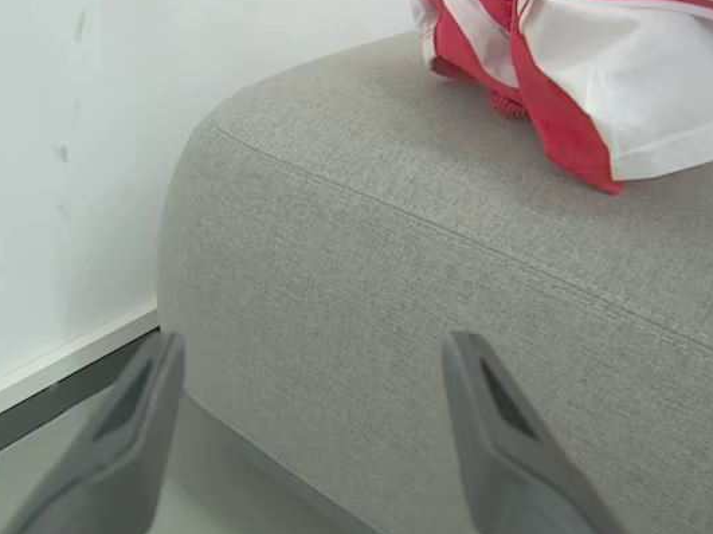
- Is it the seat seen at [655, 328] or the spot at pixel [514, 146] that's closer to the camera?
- The seat seen at [655, 328]
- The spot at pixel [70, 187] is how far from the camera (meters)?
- 0.527 meters
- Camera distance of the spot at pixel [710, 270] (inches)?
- 12.5 inches
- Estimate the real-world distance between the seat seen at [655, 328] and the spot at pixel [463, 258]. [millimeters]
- 97 millimeters
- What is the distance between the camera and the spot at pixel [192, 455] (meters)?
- 0.579 meters
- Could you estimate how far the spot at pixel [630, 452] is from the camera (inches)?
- 12.0 inches
